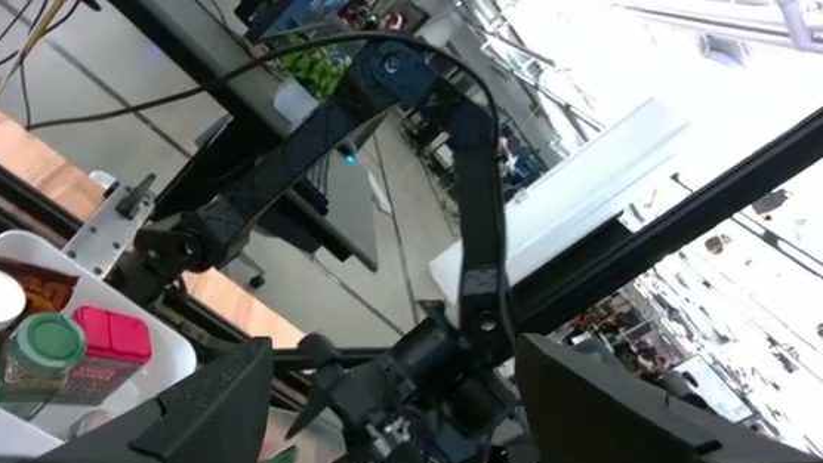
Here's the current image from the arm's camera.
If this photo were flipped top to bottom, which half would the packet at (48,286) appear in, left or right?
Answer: left
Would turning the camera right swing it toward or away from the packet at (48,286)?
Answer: away from
